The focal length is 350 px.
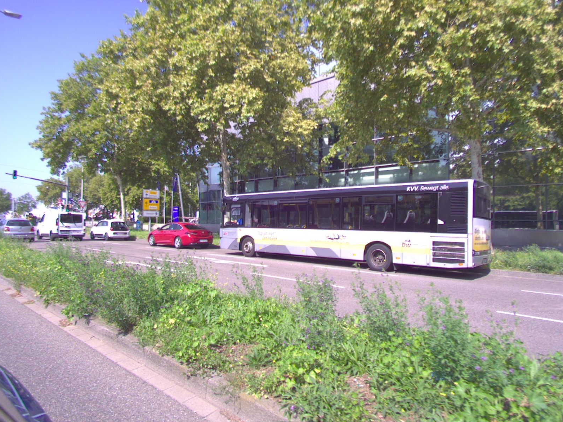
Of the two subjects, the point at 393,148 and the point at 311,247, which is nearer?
the point at 311,247

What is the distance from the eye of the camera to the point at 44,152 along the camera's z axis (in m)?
30.1

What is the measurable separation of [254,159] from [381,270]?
36.7ft

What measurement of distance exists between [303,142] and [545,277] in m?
15.3

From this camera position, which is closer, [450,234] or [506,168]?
[450,234]

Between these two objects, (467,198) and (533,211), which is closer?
(467,198)

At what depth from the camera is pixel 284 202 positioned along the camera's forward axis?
13.6m

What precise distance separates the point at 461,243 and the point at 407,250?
4.83 feet

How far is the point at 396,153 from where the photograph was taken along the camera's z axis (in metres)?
19.2

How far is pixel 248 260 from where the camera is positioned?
13.8m

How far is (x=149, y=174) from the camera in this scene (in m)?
32.9

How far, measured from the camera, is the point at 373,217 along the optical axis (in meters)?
11.7

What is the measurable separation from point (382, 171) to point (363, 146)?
16.8 meters

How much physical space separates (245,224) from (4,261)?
26.5ft

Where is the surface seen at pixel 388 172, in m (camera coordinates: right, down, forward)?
(9.79, -3.42, 31.75)

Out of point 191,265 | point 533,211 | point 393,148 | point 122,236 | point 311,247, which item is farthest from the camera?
point 122,236

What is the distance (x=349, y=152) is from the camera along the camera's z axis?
52.8 feet

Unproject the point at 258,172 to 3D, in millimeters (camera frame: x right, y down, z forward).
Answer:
(-1729, -2807, 26671)

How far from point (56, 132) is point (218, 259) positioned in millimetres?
25163

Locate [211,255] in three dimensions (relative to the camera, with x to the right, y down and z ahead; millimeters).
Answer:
(-3103, 1926, 15621)

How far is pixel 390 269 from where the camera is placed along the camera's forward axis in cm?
1071

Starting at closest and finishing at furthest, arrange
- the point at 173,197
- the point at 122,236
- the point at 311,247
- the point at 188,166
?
the point at 311,247 < the point at 122,236 < the point at 188,166 < the point at 173,197

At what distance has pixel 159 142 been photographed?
21824 millimetres
